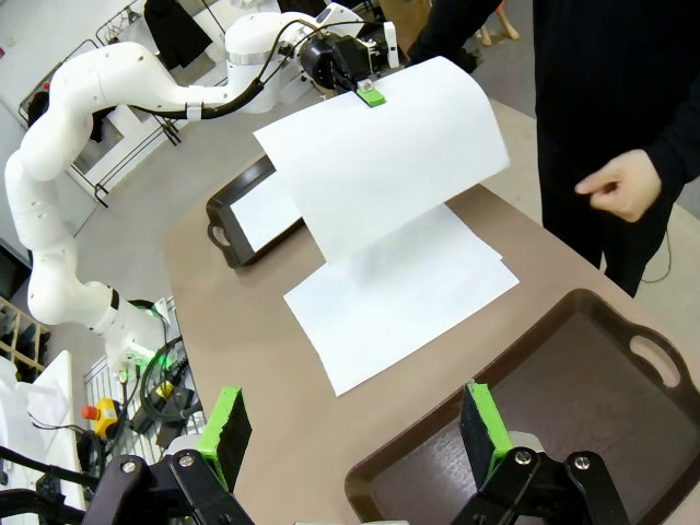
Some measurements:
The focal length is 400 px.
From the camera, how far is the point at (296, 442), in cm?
Roughly 51.2 cm
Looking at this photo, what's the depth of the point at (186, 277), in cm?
Roughly 82.8 cm
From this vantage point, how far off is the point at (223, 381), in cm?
Roughly 62.2 cm
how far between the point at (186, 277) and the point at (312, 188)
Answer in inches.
Roughly 20.3 in
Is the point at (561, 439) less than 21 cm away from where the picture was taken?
No
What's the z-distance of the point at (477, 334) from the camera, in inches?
Roughly 19.5 in
